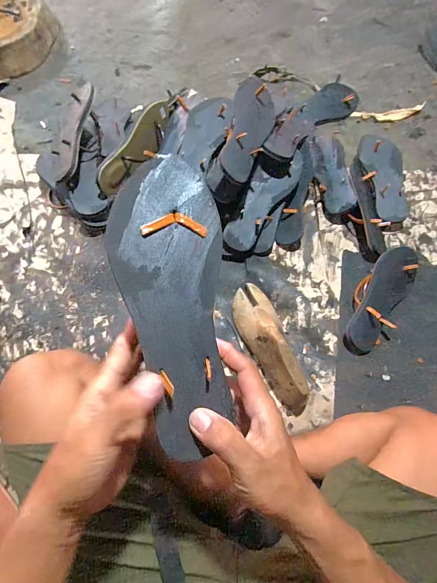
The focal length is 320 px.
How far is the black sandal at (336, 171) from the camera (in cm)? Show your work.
Edges: (321, 136), (342, 214)
Actual size ≈ 19.0 cm
Size in pixels = √((342 - 321)² + (214 - 136)²) = 81 px
Distance = focal length · actual size / size in pixels = 320 · 19.0 / 81 = 75.1 cm
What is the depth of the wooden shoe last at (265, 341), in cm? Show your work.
Edges: (240, 287), (302, 412)
Actual size ≈ 25.6 cm
Size in pixels = √((302 - 240)² + (412 - 287)²) = 140 px
Distance = focal length · actual size / size in pixels = 320 · 25.6 / 140 = 58.5 cm
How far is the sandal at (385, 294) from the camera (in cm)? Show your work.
Edges: (407, 247), (358, 355)
Actual size ≈ 23.8 cm
Size in pixels = √((407 - 358)² + (355 - 247)²) = 119 px
Distance = focal length · actual size / size in pixels = 320 · 23.8 / 119 = 64.0 cm
